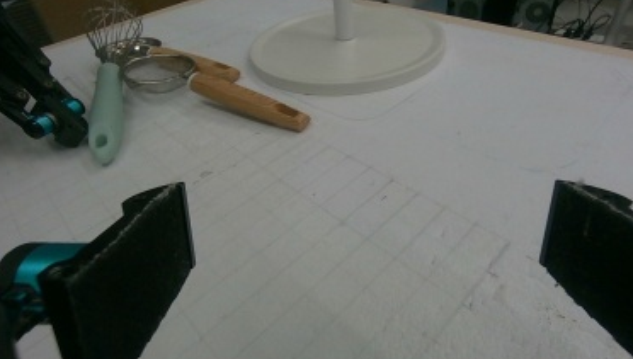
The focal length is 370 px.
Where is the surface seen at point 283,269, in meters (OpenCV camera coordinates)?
(-0.017, 0.048, 0.196)

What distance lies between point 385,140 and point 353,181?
0.050 meters

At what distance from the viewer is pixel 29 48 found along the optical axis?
11.74 inches

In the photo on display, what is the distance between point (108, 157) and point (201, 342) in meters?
0.181

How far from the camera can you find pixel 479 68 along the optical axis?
1.105 feet

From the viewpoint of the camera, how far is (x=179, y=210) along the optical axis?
0.086 m

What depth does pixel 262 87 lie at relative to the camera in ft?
1.170

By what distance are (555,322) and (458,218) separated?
69mm

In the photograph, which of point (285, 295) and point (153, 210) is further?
point (285, 295)

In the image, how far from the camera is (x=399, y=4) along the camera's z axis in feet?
8.029

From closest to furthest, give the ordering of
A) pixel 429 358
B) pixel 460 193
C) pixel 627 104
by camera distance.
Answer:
pixel 429 358, pixel 460 193, pixel 627 104

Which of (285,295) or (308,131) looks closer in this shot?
(285,295)

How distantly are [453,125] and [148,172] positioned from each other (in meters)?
0.229

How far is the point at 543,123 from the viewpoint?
0.265m

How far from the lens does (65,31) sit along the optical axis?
5.411 feet

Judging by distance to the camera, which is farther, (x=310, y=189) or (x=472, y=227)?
(x=310, y=189)

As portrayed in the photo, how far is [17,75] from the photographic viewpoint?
0.959ft

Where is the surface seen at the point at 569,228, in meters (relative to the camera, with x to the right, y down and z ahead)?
(0.055, 0.011, 0.079)

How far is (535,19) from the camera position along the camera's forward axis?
4.669ft

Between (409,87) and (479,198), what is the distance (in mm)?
143

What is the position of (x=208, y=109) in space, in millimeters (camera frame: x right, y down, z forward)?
(-97, -63, 336)

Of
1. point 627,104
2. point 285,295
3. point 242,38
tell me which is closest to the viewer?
point 285,295

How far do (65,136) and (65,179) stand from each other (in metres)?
0.042
